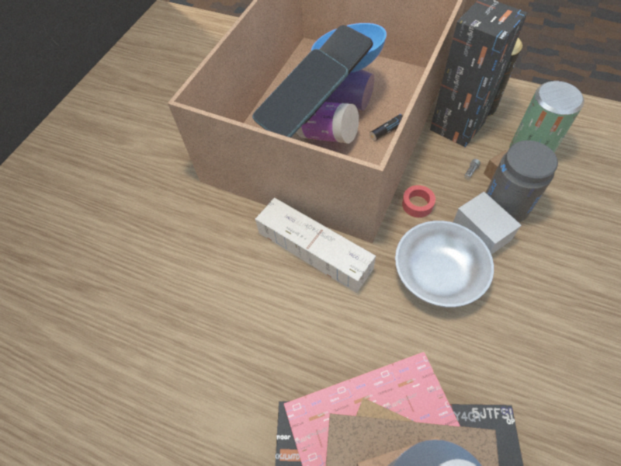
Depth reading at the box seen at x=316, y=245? 632mm
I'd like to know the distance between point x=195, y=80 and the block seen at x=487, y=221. 452mm
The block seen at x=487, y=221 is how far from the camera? 638mm
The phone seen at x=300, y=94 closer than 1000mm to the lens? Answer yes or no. Yes
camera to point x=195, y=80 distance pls 634mm
